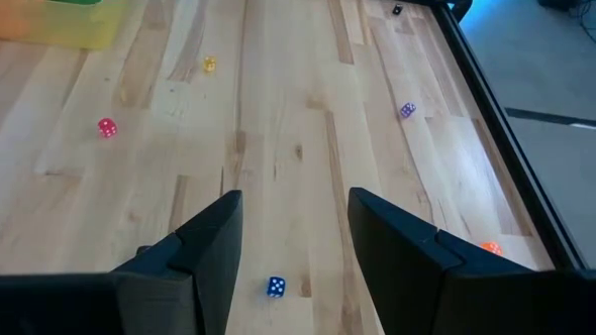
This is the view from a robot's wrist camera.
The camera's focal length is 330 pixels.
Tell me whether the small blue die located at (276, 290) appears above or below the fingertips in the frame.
In the frame, the small blue die located at (276, 290) is below the fingertips.

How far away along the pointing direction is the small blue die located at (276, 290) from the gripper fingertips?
120mm in the pointing direction.

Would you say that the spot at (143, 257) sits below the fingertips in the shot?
Yes.

